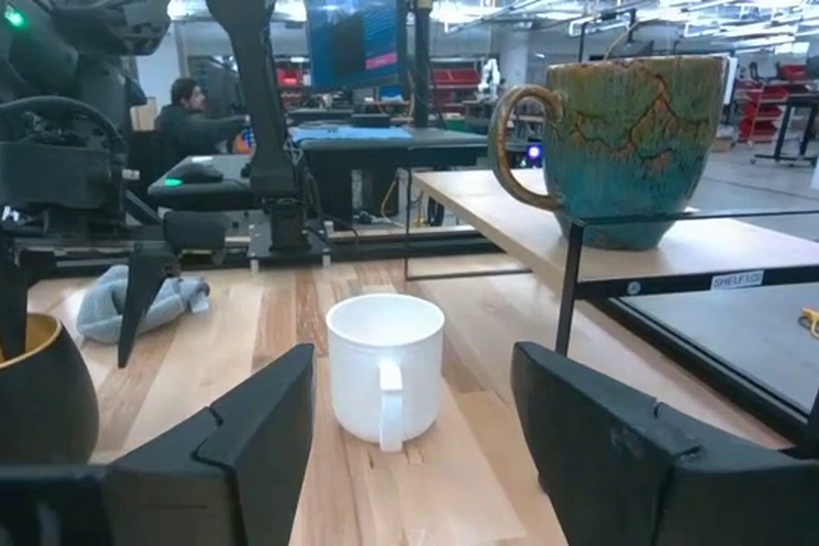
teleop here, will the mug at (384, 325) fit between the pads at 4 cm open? Nope.
